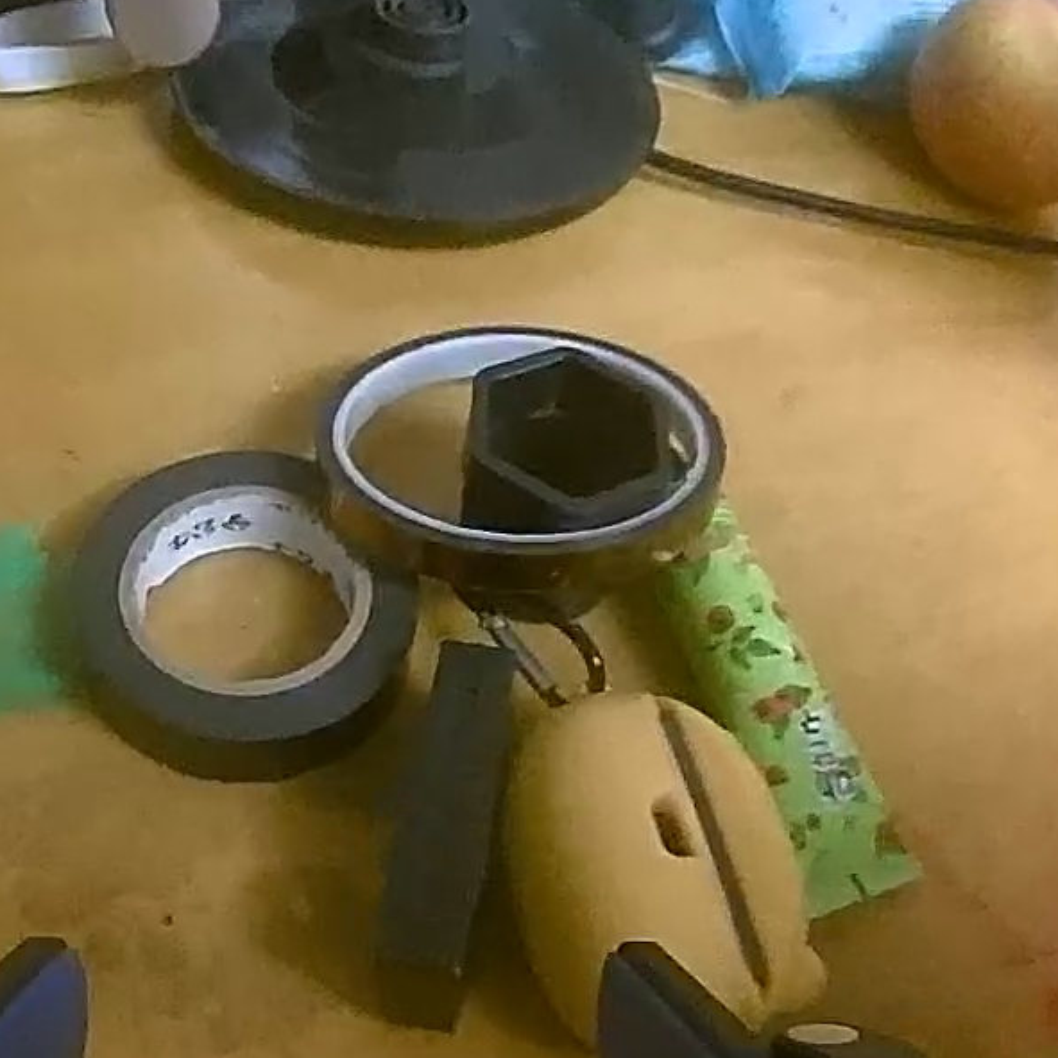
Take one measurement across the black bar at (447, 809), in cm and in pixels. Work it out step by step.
Physical span ≈ 6.8 cm
Edge pixels: (412, 1025), (474, 645)
Span in the image = √((474 − 412)² + (1025 − 645)²) = 385 px
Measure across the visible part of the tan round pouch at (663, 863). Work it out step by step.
Physical span ≈ 4.9 cm
Edge pixels: (509, 897), (789, 836)
Span in the image = √((789 − 509)² + (897 − 836)²) = 287 px
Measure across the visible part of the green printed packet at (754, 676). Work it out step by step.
Physical span ≈ 7.7 cm
Edge pixels: (690, 552), (870, 901)
Span in the image = √((870 − 690)² + (901 − 552)²) = 393 px
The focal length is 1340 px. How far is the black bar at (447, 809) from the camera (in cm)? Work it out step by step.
Distance = focal length × physical span / span in the image = 1340 × 6.8 / 385 = 23.7 cm
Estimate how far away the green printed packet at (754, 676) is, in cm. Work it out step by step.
Distance = focal length × physical span / span in the image = 1340 × 7.7 / 393 = 26.3 cm
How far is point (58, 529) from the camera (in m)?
0.281
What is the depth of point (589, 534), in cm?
24.3
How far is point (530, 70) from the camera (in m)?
0.352
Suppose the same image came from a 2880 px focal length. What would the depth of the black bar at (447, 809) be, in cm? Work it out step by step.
Distance = focal length × physical span / span in the image = 2880 × 6.8 / 385 = 50.9 cm
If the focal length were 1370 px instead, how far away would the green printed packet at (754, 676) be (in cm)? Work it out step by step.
Distance = focal length × physical span / span in the image = 1370 × 7.7 / 393 = 26.8 cm
